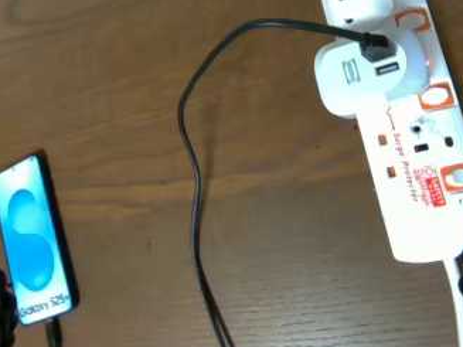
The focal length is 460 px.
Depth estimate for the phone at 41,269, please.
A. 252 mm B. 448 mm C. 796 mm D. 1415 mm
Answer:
B. 448 mm
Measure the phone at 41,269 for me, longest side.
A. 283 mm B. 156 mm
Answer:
B. 156 mm
